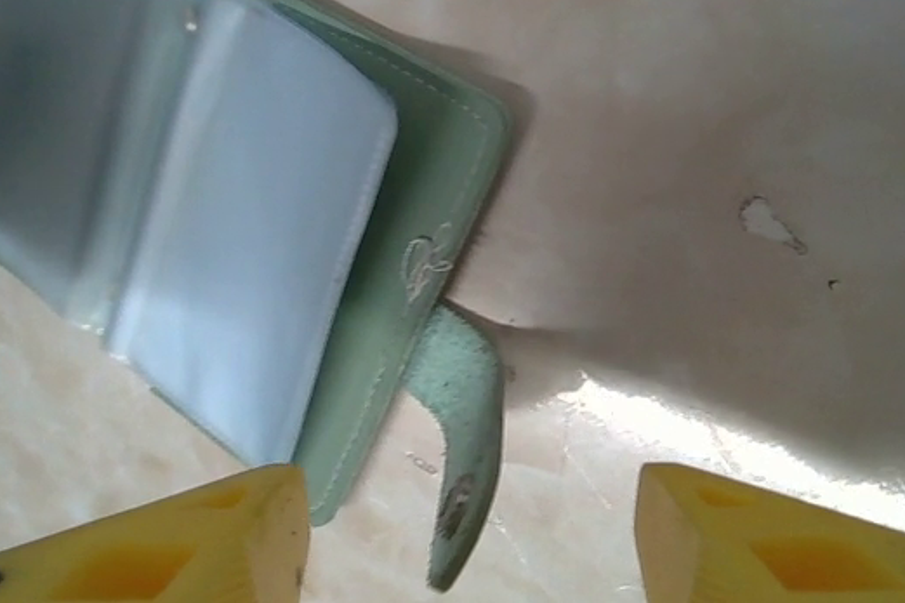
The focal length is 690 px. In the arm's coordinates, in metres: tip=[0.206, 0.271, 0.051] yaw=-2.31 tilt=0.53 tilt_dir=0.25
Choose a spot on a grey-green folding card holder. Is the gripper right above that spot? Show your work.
Grey-green folding card holder: pixel (242, 186)
Where the gripper would land: (507, 457)
Offset right in the picture ≈ -0.070 m
Offset up in the picture ≈ 0.037 m
Picture right, in the arm's axes = (cos(yaw), sin(yaw)) = (cos(-2.31), sin(-2.31)) = (-0.674, -0.739)
Picture up, in the arm's axes = (-sin(yaw), cos(yaw)) = (0.739, -0.674)
Move = offset right · picture right + offset up · picture up = -0.070 · (-0.674, -0.739) + 0.037 · (0.739, -0.674) = (0.075, 0.027) m
Goal = tip + move = (0.206, 0.271) + (0.075, 0.027) = (0.281, 0.298) m
Length of the move = √(0.075² + 0.027²) = 0.080 m
Lined up (within 0.02 m)? 0.080 ≥ 0.02, so no
